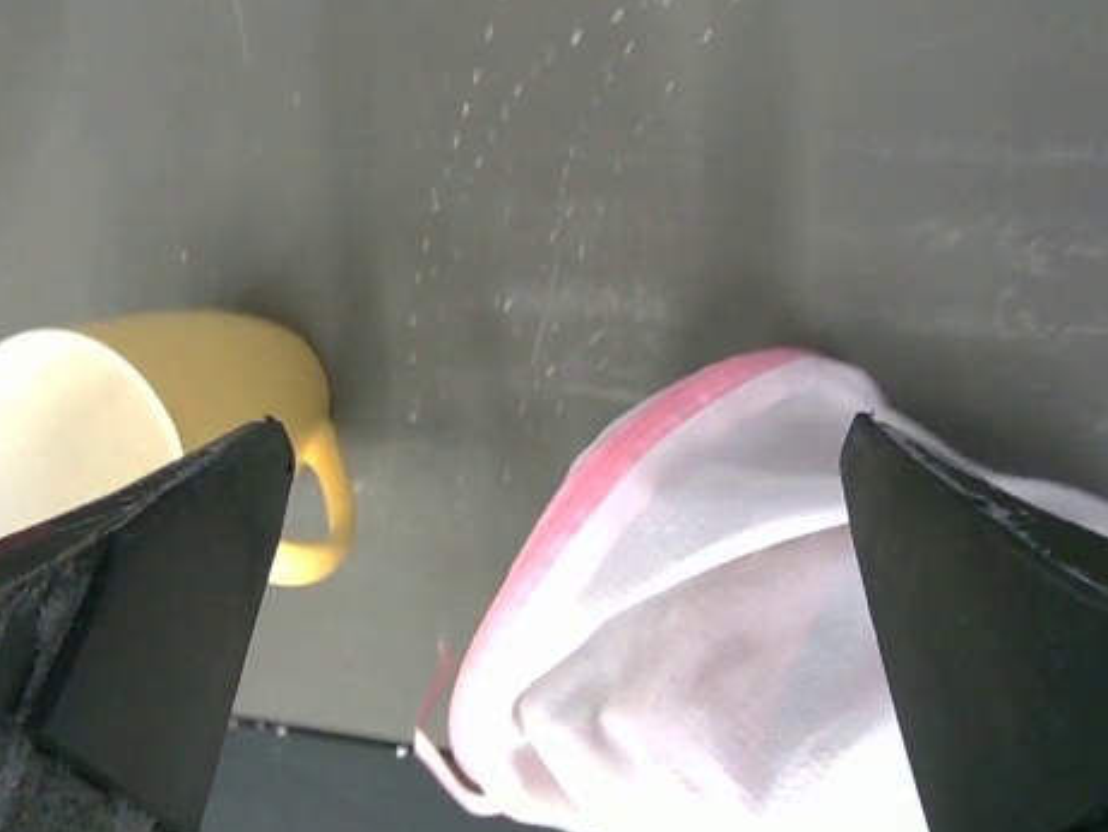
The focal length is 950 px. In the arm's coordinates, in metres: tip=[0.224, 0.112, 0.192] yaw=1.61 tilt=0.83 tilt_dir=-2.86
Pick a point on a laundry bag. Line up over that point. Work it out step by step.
Laundry bag: pixel (671, 700)
Where the gripper would land: (704, 331)
Gap right in the picture ≈ 0.006 m, after correcting for the viewing angle (in raw pixels, the point is left of the landing spot)
Gap up in the picture ≈ -0.083 m
Picture right, in the arm's axes = (cos(yaw), sin(yaw)) = (cos(1.61), sin(1.61)) = (-0.039, 0.999)
Picture up, in the arm's axes = (-sin(yaw), cos(yaw)) = (-0.999, -0.039)
Move = gap right × picture right + gap up × picture up = 0.006 × (-0.039, 0.999) + (-0.083) × (-0.999, -0.039) = (0.083, 0.009) m
New position = tip + move = (0.224, 0.112) + (0.083, 0.009) = (0.307, 0.121) m
Distance to move = √(0.083² + 0.009²) = 0.083 m
Lined up before moving (within 0.02 m)? 0.083 ≥ 0.02, so no
